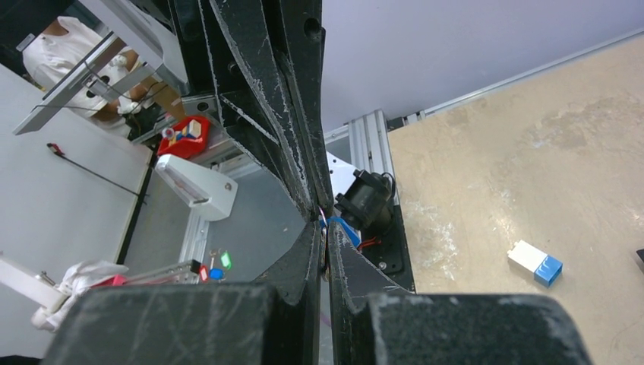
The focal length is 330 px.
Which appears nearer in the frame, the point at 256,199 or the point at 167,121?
the point at 256,199

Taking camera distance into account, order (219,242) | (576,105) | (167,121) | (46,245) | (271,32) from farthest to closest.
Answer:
(46,245) > (167,121) > (219,242) > (576,105) > (271,32)

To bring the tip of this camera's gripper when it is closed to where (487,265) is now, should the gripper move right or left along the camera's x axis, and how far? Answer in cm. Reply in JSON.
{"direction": "right", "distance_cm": 24.7}

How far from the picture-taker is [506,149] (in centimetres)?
58.8

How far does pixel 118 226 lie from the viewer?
2459 millimetres

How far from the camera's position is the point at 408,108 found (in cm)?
78.7

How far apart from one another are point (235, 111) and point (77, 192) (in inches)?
106.44

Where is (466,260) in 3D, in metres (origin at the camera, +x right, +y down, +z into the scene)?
(0.221, 0.117, 0.523)

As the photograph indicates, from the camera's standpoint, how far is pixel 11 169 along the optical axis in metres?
1.973

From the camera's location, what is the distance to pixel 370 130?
771 millimetres

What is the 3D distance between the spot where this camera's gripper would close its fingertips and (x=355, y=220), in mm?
373

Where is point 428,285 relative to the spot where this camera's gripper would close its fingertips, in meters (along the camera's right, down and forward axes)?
(0.164, 0.133, 0.383)

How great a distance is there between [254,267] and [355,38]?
20.66 inches

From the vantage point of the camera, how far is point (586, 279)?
437mm

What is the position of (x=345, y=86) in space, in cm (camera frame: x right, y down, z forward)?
(3.8, -22.7, 74.5)

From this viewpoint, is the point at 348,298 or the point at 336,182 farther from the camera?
the point at 336,182

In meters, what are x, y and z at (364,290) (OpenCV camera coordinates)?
(0.008, 0.023, 0.074)

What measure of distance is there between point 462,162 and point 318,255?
58.0 cm

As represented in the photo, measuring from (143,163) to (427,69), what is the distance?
283.4cm

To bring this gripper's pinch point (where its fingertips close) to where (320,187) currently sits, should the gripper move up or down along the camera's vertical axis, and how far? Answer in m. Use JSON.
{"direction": "up", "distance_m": 0.026}

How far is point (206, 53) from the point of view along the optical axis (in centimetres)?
15.7

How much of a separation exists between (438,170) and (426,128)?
11.6cm

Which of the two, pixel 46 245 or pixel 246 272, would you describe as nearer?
pixel 246 272

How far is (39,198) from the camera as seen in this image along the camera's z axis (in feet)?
6.731

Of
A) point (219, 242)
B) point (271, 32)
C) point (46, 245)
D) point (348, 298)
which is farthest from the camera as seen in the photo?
point (46, 245)

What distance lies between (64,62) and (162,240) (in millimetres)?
1429

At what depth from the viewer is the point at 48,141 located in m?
2.221
